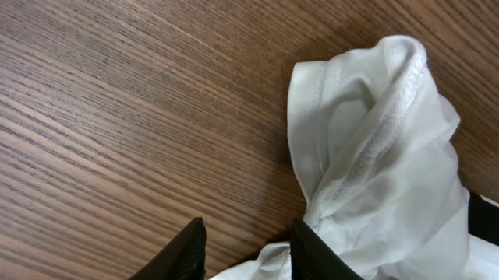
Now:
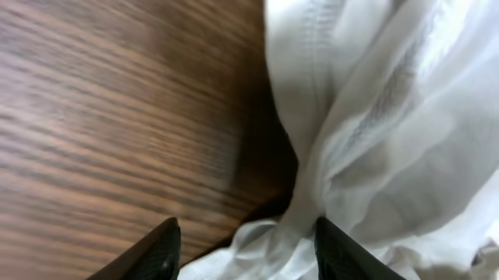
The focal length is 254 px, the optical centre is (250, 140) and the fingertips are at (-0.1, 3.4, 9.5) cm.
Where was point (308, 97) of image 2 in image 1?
[314, 161]
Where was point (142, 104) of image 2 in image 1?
[212, 159]
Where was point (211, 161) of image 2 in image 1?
[248, 196]
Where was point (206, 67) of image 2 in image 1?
[250, 140]
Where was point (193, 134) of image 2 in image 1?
[239, 178]
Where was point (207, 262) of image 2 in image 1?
[239, 270]
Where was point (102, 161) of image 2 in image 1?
[183, 190]
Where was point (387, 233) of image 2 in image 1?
[369, 258]
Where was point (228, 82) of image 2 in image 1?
[263, 149]
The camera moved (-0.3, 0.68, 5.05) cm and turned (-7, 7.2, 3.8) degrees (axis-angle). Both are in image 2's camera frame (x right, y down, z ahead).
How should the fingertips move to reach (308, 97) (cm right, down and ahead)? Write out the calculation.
Match in image 1: (314, 161)
Lens distortion: small
Without the rotation = (314, 161) rotated by (7, -7.2, -3.8) degrees = (281, 127)
Shift in y = 127 − 97 = 30 px
Pixels from centre = 127 − 140 = -13 px
Depth = (focal length × move down − pixels from centre × move ahead) / shift = (254 × 0.68 − (-13) × 5.05) / 30 = (172.72 − (-65.65)) / 30 = 238.37 / 30 = 7.9 cm
Right of the camera = (x − centre x) × depth / focal length = (308 − 250) × 7.9 / 254 = 1.8 cm
Down from the camera = (y − centre y) × depth / focal length = (97 − 140) × 7.9 / 254 = -1.3 cm
Offset = (right, down, depth) − fingertips = (1.8, -1.3, 7.9) − (-0.1, 3.4, 9.5) = (1.9, -4.7, -1.6) cm
Would the fingertips close on that exact spot? no
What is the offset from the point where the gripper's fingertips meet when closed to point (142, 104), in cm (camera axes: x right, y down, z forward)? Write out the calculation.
Match in image 1: (212, 159)
Lens distortion: small
Without the rotation = (212, 159) rotated by (7, -7.2, -3.8) degrees = (179, 132)
Shift in x = 179 − 142 = 37 px
Pixels from centre = 179 − 250 = -71 px
Depth = (focal length × move right − pixels from centre × move ahead) / shift = (254 × (-0.3) − (-71) × 5.05) / 37 = (-76.2 − (-358.55)) / 37 = 282.35 / 37 = 7.6 cm
Right of the camera = (x − centre x) × depth / focal length = (142 − 250) × 7.6 / 254 = -3.2 cm
Down from the camera = (y − centre y) × depth / focal length = (104 − 140) × 7.6 / 254 = -1.1 cm
Offset = (right, down, depth) − fingertips = (-3.2, -1.1, 7.6) − (-0.1, 3.4, 9.5) = (-3.1, -4.5, -1.9) cm
Would the fingertips close on that exact spot? no
